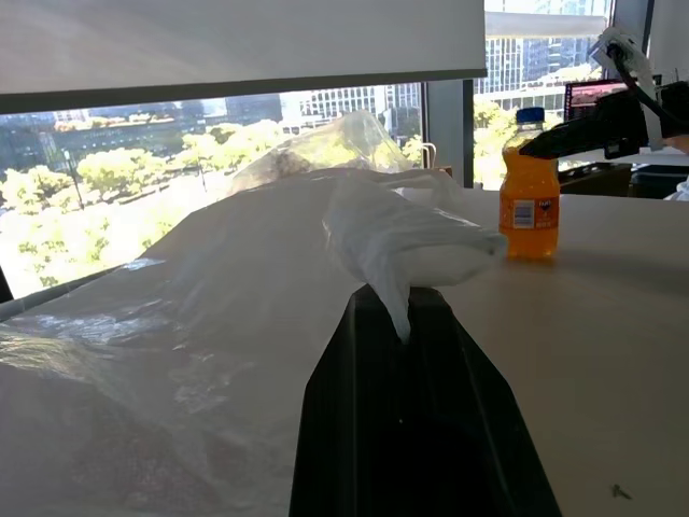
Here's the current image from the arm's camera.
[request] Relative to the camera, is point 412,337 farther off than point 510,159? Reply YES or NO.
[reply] NO
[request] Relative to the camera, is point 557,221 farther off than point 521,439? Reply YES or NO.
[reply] YES
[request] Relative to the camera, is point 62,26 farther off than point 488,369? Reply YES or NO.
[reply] YES
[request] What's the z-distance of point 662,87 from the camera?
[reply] 36.6 cm
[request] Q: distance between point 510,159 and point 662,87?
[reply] 13.6 cm
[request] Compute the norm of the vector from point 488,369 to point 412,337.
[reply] 1.2 cm
